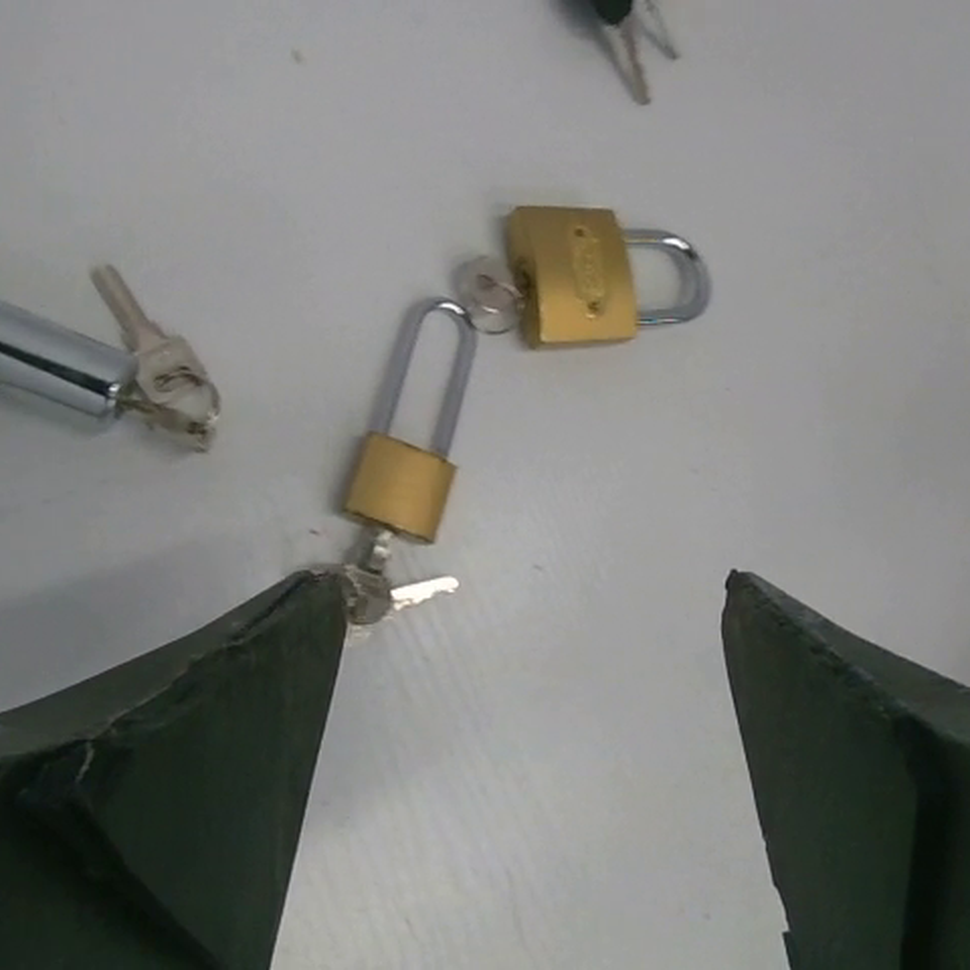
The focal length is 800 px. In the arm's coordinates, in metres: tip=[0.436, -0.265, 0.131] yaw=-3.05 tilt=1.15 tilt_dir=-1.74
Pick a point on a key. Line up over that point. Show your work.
Key: at (374, 587)
Where the gripper would land: (367, 611)
Error right in the picture: about 0.002 m
Error up in the picture: about 0.007 m
Picture right, in the arm's axes = (cos(yaw), sin(yaw)) = (cos(-3.05), sin(-3.05)) = (-0.996, -0.091)
Picture up, in the arm's axes = (-sin(yaw), cos(yaw)) = (0.091, -0.996)
Move = error right * picture right + error up * picture up = 0.002 * (-0.996, -0.091) + 0.007 * (0.091, -0.996) = (-0.001, -0.007) m
Target = tip + move = (0.436, -0.265) + (-0.001, -0.007) = (0.435, -0.272) m
Length of the move = sqrt((-0.001)^2 + (-0.007)^2) = 0.007 m
Lined up already (within 0.02 m)? 0.007 < 0.02, so yes
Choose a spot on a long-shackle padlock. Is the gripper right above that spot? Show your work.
Long-shackle padlock: at (403, 486)
Where the gripper would land: (367, 611)
Error right in the picture: about 0.006 m
Error up in the picture: about 0.037 m
Picture right, in the arm's axes = (cos(yaw), sin(yaw)) = (cos(-3.05), sin(-3.05)) = (-0.996, -0.091)
Picture up, in the arm's axes = (-sin(yaw), cos(yaw)) = (0.091, -0.996)
Move = error right * picture right + error up * picture up = 0.006 * (-0.996, -0.091) + 0.037 * (0.091, -0.996) = (-0.003, -0.037) m
Target = tip + move = (0.436, -0.265) + (-0.003, -0.037) = (0.433, -0.302) m
Length of the move = sqrt((-0.003)^2 + (-0.037)^2) = 0.037 m
Lined up (within 0.02 m)? 0.037 >= 0.02, so no
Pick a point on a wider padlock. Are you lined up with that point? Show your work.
Wider padlock: at (572, 277)
Where the gripper would land: (367, 611)
Error right in the picture: about 0.059 m
Error up in the picture: about 0.112 m
Picture right, in the arm's axes = (cos(yaw), sin(yaw)) = (cos(-3.05), sin(-3.05)) = (-0.996, -0.091)
Picture up, in the arm's axes = (-sin(yaw), cos(yaw)) = (0.091, -0.996)
Move = error right * picture right + error up * picture up = 0.059 * (-0.996, -0.091) + 0.112 * (0.091, -0.996) = (-0.049, -0.117) m
Target = tip + move = (0.436, -0.265) + (-0.049, -0.117) = (0.387, -0.382) m
Length of the move = sqrt((-0.049)^2 + (-0.117)^2) = 0.127 m
Lined up (within 0.02 m)? 0.127 >= 0.02, so no
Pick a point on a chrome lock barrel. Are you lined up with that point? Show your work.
Chrome lock barrel: at (33, 358)
Where the gripper would land: (367, 611)
Error right in the picture: about -0.091 m
Error up in the picture: about 0.057 m
Picture right, in the arm's axes = (cos(yaw), sin(yaw)) = (cos(-3.05), sin(-3.05)) = (-0.996, -0.091)
Picture up, in the arm's axes = (-sin(yaw), cos(yaw)) = (0.091, -0.996)
Move = error right * picture right + error up * picture up = -0.091 * (-0.996, -0.091) + 0.057 * (0.091, -0.996) = (0.096, -0.048) m
Target = tip + move = (0.436, -0.265) + (0.096, -0.048) = (0.532, -0.313) m
Length of the move = sqrt(0.096^2 + (-0.048)^2) = 0.107 m
Lined up (within 0.02 m)? 0.107 >= 0.02, so no
